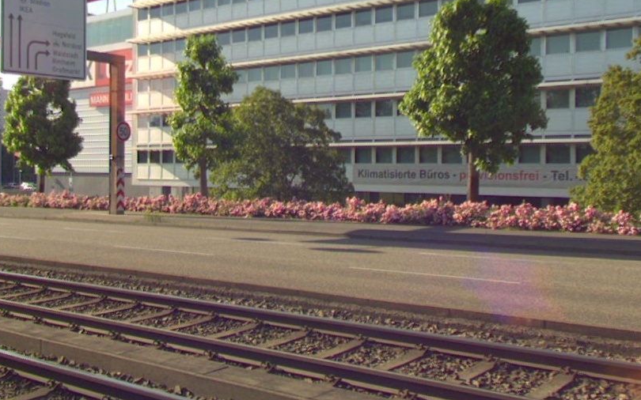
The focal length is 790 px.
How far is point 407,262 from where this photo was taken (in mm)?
14517

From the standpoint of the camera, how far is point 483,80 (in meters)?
23.4

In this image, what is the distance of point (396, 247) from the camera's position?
58.2ft

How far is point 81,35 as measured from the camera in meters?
26.6

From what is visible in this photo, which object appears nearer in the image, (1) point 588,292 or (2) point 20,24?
(1) point 588,292

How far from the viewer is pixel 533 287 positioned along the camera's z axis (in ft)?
37.0

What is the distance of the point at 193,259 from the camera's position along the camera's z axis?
14423 mm

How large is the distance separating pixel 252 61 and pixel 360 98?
41.0ft

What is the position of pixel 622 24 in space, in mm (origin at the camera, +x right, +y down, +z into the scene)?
(17798, -10243, 49264)

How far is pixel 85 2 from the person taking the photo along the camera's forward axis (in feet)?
88.0

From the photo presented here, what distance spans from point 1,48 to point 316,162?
2848cm

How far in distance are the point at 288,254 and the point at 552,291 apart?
20.0 feet

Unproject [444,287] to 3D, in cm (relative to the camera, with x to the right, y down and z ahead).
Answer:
(165, 115, 1121)

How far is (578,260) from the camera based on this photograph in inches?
596

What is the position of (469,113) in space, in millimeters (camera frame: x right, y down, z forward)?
(4126, -2386, 22836)

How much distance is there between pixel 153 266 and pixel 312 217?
12830 mm

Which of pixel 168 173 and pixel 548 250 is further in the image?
pixel 168 173

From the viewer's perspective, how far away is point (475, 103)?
2283cm

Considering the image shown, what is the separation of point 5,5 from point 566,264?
61.2ft

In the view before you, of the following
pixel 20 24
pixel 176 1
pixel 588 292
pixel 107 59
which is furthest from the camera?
pixel 176 1

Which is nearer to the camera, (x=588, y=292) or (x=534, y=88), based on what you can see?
(x=588, y=292)

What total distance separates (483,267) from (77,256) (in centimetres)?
745

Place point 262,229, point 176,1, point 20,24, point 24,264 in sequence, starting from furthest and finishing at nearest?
point 176,1 → point 20,24 → point 262,229 → point 24,264
